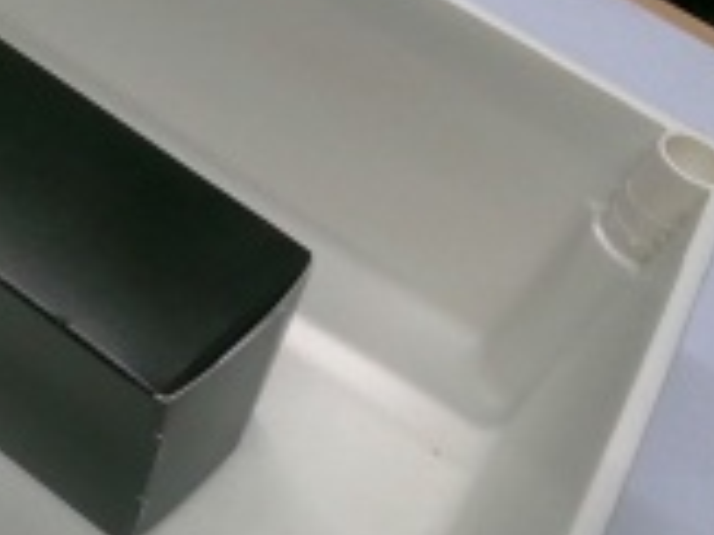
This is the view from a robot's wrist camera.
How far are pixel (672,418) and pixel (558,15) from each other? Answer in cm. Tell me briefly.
As the crow flies, pixel (672,418) to pixel (558,15) is 21 cm.
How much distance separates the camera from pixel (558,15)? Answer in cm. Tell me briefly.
From the lens, pixel (558,15) is about 42 cm away.
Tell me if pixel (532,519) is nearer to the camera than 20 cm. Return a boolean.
true
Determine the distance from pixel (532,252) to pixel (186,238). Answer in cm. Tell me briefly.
The direct distance between pixel (532,252) and pixel (186,238) works out to 10 cm.
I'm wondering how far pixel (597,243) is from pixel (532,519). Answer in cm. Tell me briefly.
distance from pixel (532,519) to pixel (597,243) is roughly 9 cm
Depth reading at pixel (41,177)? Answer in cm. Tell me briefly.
Looking through the camera, pixel (41,177) is about 17 cm away.
